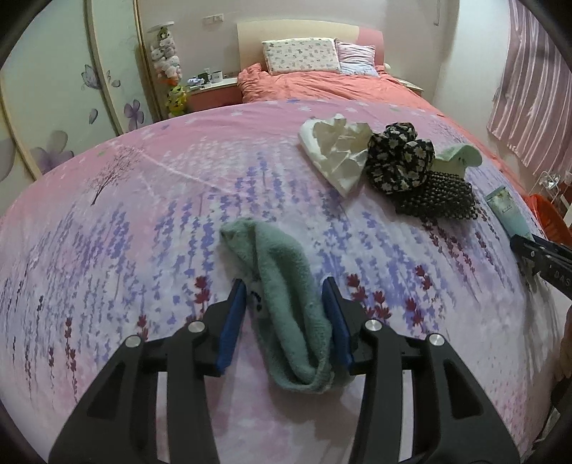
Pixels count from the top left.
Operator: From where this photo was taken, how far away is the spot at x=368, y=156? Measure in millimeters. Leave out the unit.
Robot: 186
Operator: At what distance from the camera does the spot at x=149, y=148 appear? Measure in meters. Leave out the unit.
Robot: 0.256
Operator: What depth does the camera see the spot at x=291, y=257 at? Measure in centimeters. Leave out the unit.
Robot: 11.8
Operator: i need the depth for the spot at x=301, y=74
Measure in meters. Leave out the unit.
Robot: 1.445
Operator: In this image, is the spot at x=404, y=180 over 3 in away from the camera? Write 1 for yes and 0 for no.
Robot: 1
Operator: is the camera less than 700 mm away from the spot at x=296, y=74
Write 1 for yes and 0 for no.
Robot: 0
